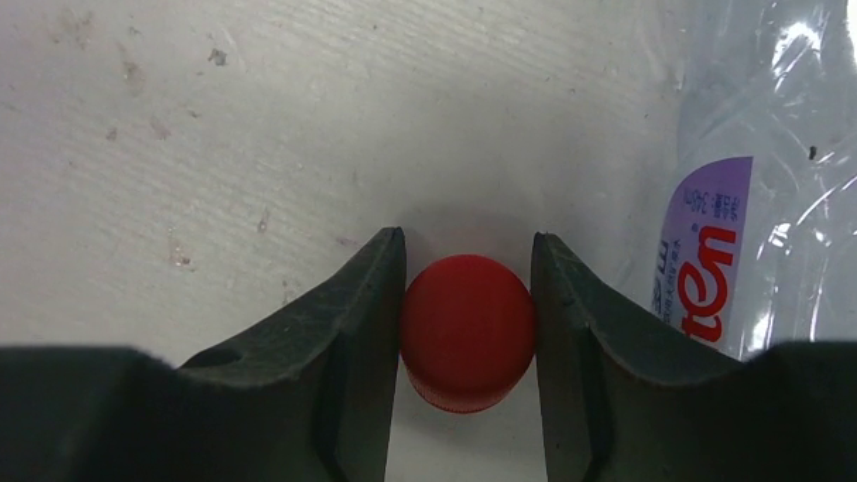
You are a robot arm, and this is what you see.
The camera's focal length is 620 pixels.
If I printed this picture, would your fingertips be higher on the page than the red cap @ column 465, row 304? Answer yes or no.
yes

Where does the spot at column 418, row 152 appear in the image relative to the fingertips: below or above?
above

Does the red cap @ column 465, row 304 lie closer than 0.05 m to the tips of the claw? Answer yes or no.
yes

